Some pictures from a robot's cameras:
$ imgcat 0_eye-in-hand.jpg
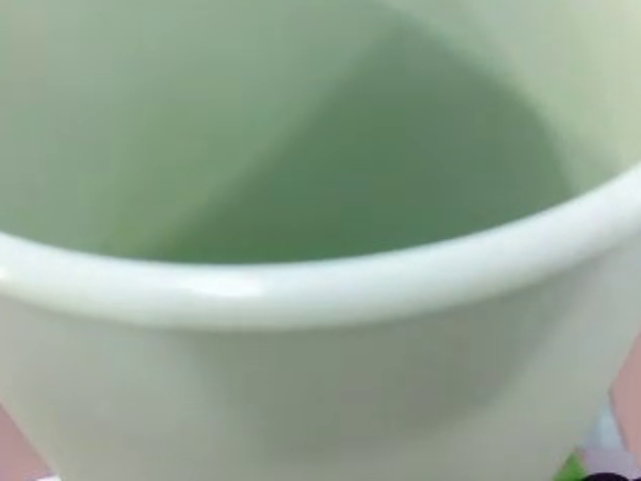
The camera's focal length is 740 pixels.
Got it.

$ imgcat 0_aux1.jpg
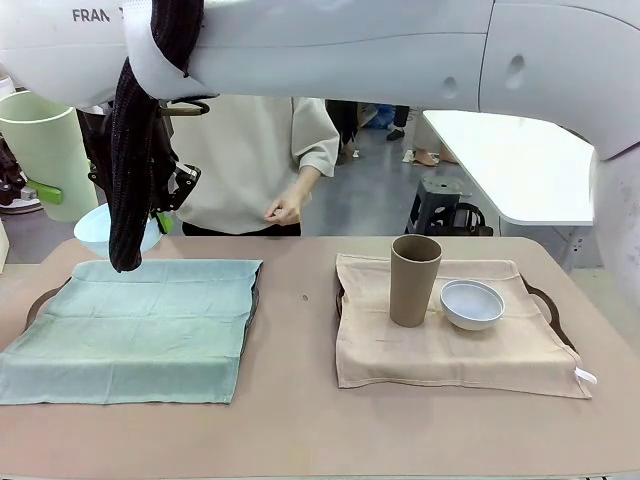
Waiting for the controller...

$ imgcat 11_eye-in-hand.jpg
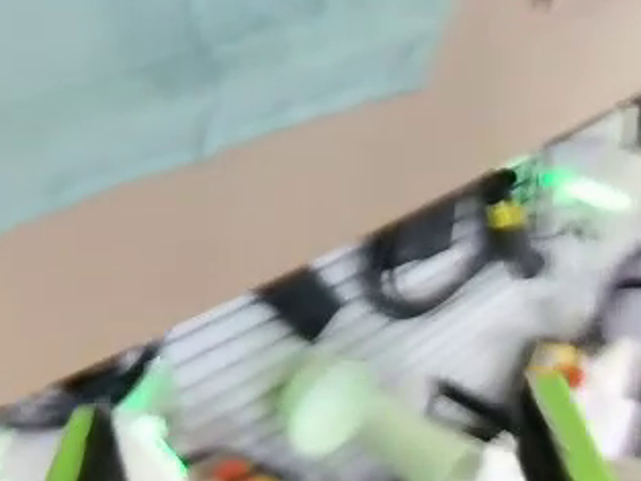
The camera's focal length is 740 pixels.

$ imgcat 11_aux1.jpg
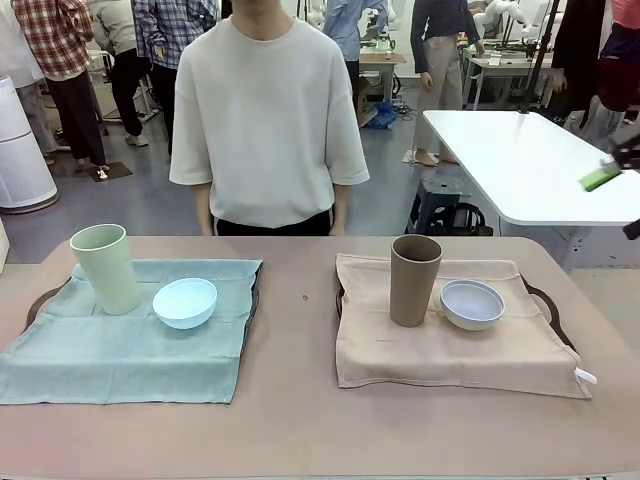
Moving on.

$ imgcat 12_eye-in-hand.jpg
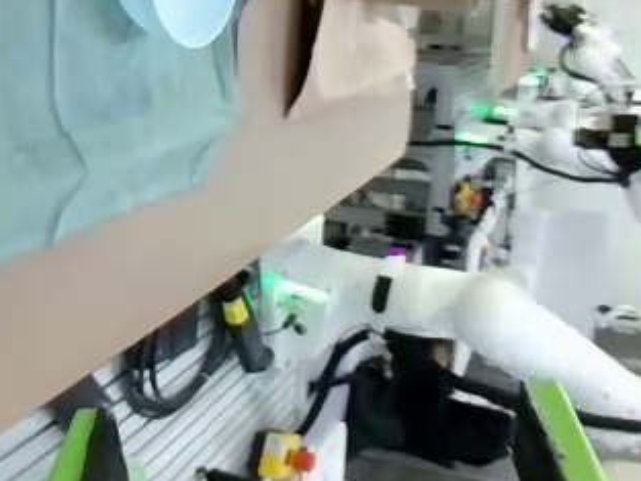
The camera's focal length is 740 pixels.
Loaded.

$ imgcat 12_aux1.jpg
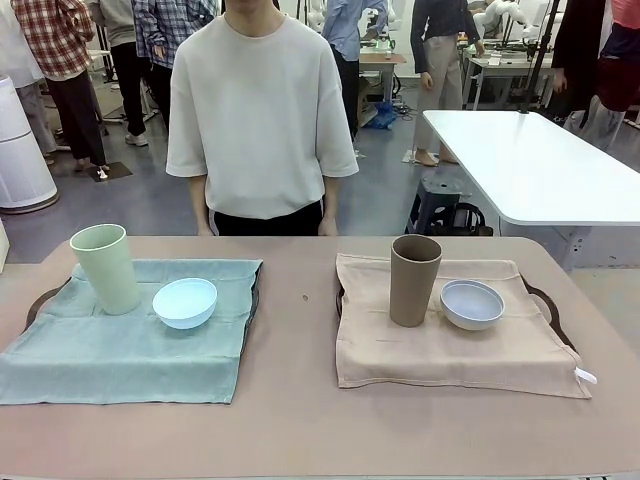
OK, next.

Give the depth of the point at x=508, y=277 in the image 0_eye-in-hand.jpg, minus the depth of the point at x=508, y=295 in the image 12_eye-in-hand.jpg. -103.9 centimetres
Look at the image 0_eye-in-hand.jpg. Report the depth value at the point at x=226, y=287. 4.9 centimetres
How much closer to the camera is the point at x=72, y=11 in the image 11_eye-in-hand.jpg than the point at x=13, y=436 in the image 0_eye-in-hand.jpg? 15.7 centimetres
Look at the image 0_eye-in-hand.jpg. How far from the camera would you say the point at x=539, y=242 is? 5.0 centimetres
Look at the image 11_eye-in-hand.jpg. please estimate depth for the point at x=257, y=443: 81.3 centimetres
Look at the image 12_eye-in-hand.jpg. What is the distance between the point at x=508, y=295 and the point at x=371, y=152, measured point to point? 29.6 centimetres
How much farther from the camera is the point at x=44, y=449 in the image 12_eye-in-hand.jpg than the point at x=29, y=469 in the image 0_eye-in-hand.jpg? 19.7 centimetres
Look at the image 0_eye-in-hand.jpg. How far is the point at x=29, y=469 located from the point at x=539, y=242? 52.8 centimetres
